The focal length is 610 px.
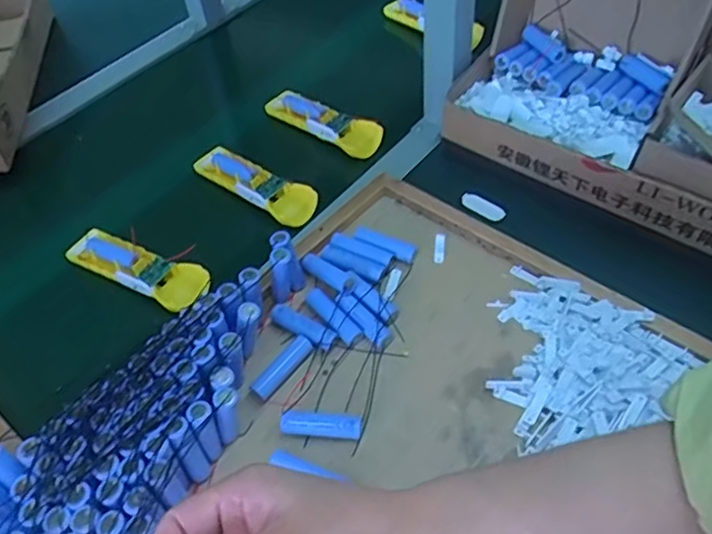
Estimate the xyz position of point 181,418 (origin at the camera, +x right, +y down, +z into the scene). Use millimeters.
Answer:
(-127, 110, 442)

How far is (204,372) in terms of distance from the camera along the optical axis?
471 mm

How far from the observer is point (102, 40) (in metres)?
0.95

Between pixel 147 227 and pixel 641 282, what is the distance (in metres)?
0.80

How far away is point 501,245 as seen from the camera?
0.60 meters

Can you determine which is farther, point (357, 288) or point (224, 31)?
point (224, 31)

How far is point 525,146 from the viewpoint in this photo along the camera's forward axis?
61.5 centimetres

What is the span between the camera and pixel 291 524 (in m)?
0.26

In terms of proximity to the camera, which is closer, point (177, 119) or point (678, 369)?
point (678, 369)

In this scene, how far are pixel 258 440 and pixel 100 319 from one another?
2.135ft

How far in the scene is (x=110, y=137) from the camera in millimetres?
979

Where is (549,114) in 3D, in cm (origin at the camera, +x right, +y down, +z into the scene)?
(20.1, -15.9, 63.4)

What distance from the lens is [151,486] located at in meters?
0.41

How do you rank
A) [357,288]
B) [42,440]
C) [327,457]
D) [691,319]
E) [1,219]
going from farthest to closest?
[1,219] → [691,319] → [357,288] → [327,457] → [42,440]

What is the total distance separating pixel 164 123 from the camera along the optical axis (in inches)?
39.56

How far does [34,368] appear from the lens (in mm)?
1012

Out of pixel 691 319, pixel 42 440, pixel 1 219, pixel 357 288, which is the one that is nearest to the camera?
pixel 42 440

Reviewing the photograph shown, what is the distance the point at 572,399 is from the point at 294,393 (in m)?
0.23

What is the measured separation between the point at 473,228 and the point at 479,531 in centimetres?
37.4

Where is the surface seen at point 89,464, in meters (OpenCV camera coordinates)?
(-0.184, 0.137, 0.421)

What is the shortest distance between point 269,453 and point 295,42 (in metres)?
0.84

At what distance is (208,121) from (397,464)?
74.0cm

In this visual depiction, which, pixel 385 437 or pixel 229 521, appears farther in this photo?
pixel 385 437
